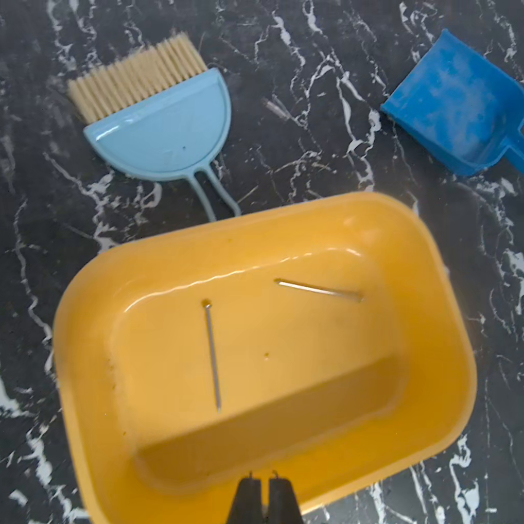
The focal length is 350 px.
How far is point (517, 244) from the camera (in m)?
0.323
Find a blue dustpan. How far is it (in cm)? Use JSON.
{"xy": [458, 101], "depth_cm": 33.5}
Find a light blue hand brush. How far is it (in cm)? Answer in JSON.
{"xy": [152, 101], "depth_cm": 27.0}
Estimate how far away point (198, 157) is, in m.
0.274
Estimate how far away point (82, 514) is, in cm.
22.2
